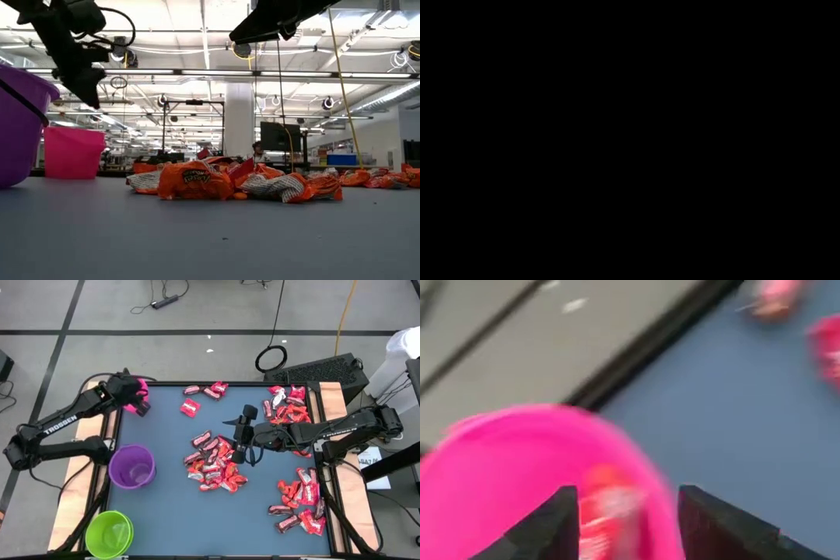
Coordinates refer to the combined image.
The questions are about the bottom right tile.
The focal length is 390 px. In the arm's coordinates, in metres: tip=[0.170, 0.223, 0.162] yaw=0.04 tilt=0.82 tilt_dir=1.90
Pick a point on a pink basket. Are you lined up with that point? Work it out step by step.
Pink basket: pixel (466, 504)
Spot straight below the gripper: (659, 543)
Gap right in the image ≈ -0.118 m
Gap up in the image ≈ 0.034 m
Image right, in the arm's axes = (cos(yaw), sin(yaw)) = (cos(0.04), sin(0.04)) = (0.999, 0.040)
Image up, in the arm's axes = (-sin(yaw), cos(yaw)) = (-0.040, 0.999)
Move = gap right · image right + gap up · image up = -0.118 · (0.999, 0.040) + 0.034 · (-0.040, 0.999) = (-0.119, 0.029) m
New position = tip + move = (0.170, 0.223) + (-0.119, 0.029) = (0.051, 0.252) m
Distance to move = √((-0.119)² + 0.029²) = 0.122 m
Lined up (within 0.02 m)? 0.122 ≥ 0.02, so no
